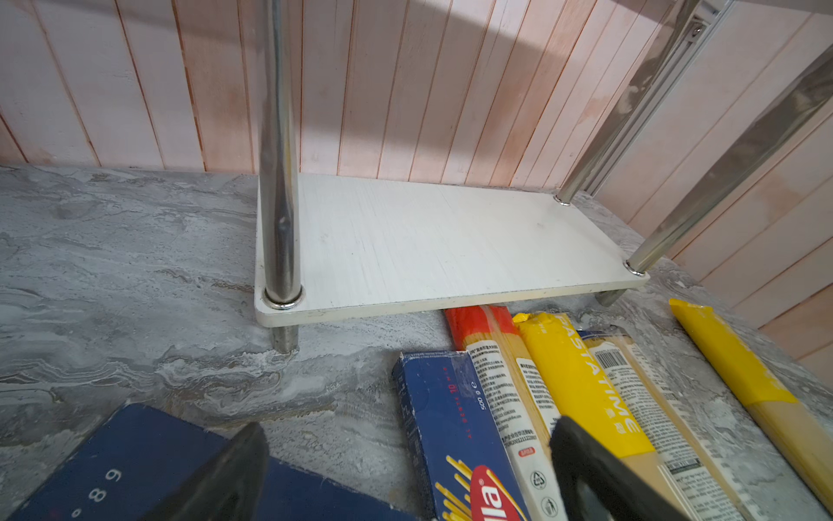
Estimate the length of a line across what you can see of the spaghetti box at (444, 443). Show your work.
Physical size ~ 6.9 cm
Edges: (411, 455), (495, 425)
Size in pixels = sqrt((495 - 411)**2 + (455 - 425)**2) = 89 px
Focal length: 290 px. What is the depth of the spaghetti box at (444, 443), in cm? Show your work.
Distance = focal length * physical size / size in pixels = 290 * 6.9 / 89 = 22.5 cm
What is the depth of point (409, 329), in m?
0.322
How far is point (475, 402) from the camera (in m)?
0.240
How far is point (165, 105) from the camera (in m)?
0.382
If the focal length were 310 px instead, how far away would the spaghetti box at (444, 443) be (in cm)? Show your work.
Distance = focal length * physical size / size in pixels = 310 * 6.9 / 89 = 24.0 cm
